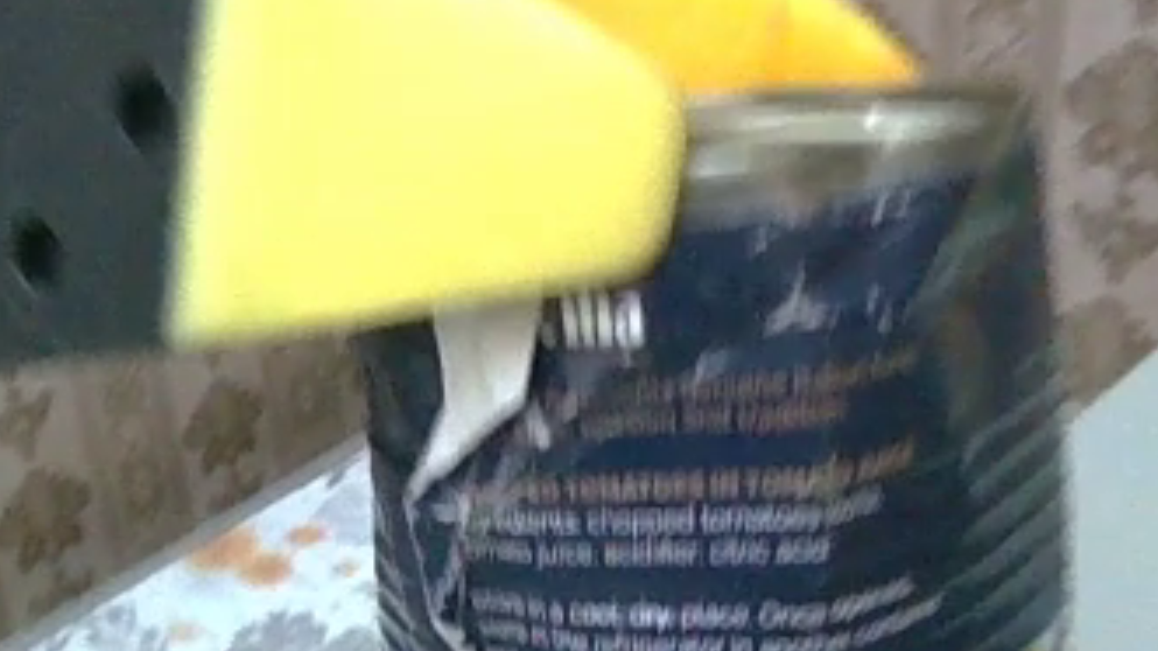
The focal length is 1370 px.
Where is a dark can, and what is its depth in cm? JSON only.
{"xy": [722, 544], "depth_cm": 11.3}
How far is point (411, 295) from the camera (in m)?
0.10
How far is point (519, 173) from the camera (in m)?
0.10
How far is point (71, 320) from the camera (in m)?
0.11
